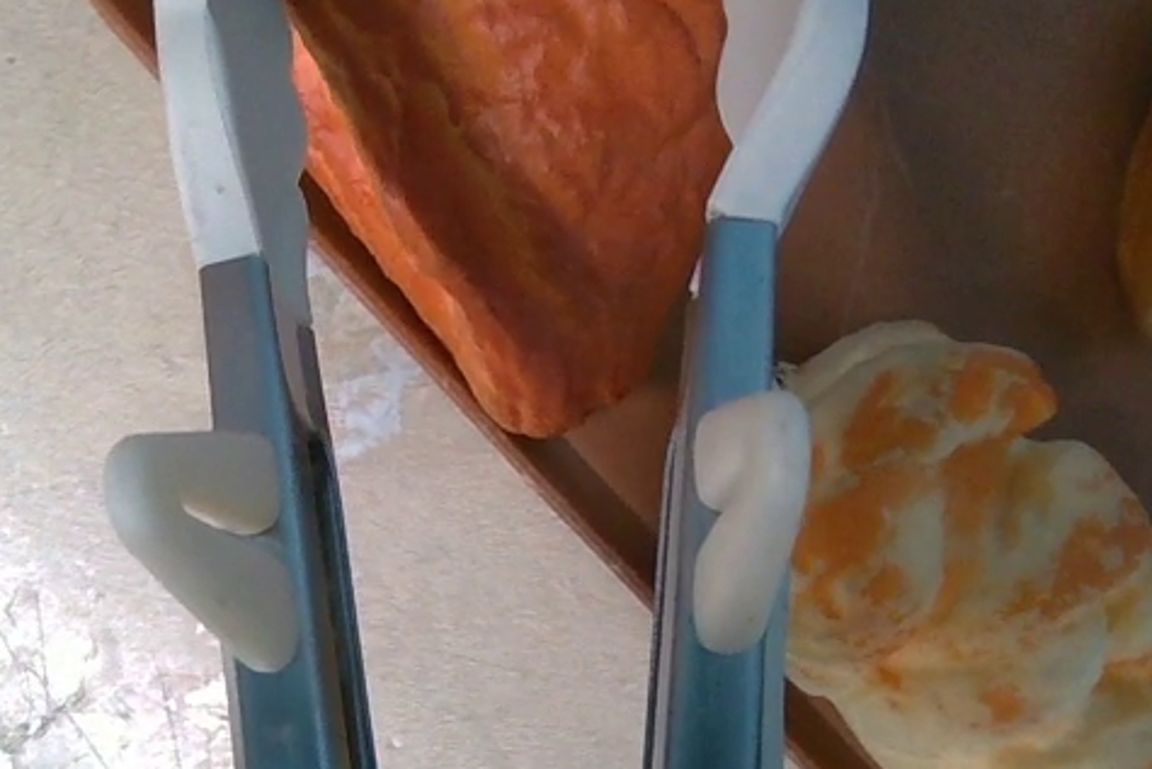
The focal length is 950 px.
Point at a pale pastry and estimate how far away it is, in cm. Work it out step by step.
Pixel: (1002, 619)
Edge pixels: (856, 738), (1146, 514)
Span in pixels = sqrt((1146 - 856)^2 + (738 - 514)^2) = 366 px
Physical span ≈ 5.6 cm
Depth = focal length * physical span / span in pixels = 950 * 5.6 / 366 = 14.5 cm
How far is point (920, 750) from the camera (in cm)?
15.1
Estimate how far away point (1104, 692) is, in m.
0.150
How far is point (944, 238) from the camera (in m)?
0.175
